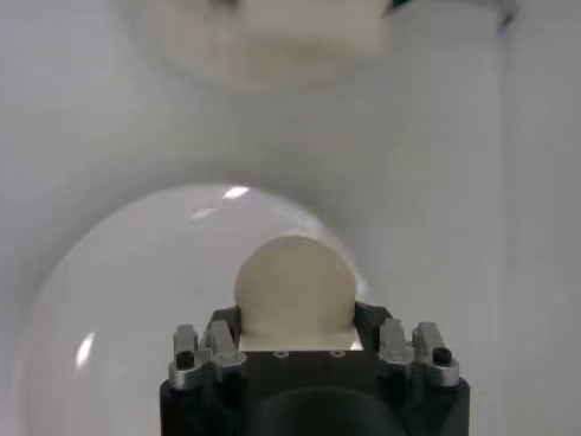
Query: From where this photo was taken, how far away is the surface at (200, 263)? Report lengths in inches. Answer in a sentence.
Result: Seen from the camera, the surface at (200, 263) lies at a depth of 13.9 inches.
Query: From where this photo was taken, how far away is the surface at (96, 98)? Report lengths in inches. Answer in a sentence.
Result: Seen from the camera, the surface at (96, 98) lies at a depth of 13.6 inches.
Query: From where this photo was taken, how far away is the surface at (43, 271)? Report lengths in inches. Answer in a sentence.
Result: Seen from the camera, the surface at (43, 271) lies at a depth of 12.8 inches.
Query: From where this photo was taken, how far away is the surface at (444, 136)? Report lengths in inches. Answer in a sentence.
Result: Seen from the camera, the surface at (444, 136) lies at a depth of 17.7 inches.
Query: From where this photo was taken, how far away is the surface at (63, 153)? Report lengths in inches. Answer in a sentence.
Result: Seen from the camera, the surface at (63, 153) lies at a depth of 13.2 inches.
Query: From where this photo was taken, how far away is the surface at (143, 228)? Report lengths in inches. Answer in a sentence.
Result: Seen from the camera, the surface at (143, 228) lies at a depth of 12.9 inches.
